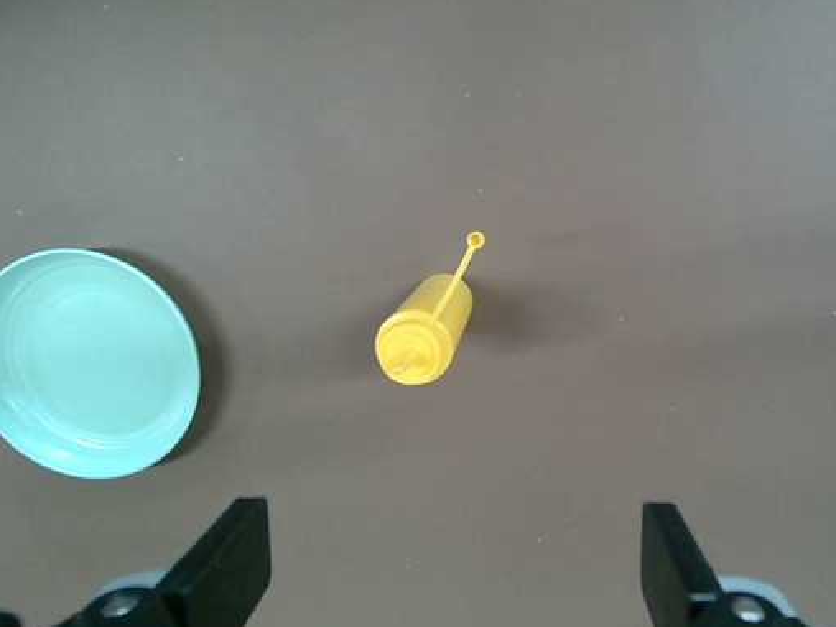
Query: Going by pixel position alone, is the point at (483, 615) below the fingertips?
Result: Yes
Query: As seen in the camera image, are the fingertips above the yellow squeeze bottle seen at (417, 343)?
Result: No
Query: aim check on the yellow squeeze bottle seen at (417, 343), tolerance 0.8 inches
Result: No
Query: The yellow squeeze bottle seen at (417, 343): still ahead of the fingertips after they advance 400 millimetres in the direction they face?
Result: No
